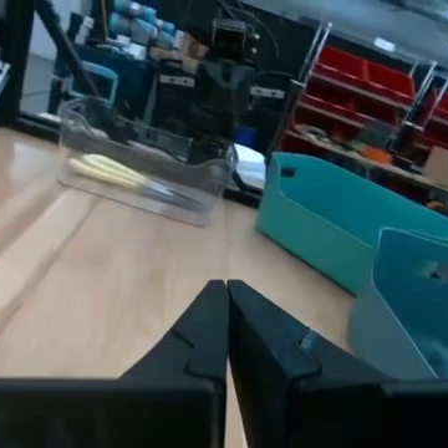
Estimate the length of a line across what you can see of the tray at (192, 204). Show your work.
Physical size ~ 23.1 cm
Edges: (61, 135), (226, 186)
Size in pixels = sqrt((226 - 61)**2 + (186 - 135)**2) = 173 px
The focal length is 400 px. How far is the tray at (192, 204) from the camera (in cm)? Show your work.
Depth = focal length * physical size / size in pixels = 400 * 23.1 / 173 = 53.4 cm
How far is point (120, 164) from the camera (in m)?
0.543
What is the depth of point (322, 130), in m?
3.557
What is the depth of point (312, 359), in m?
0.063
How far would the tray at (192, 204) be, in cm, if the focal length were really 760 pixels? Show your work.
Depth = focal length * physical size / size in pixels = 760 * 23.1 / 173 = 101.5 cm
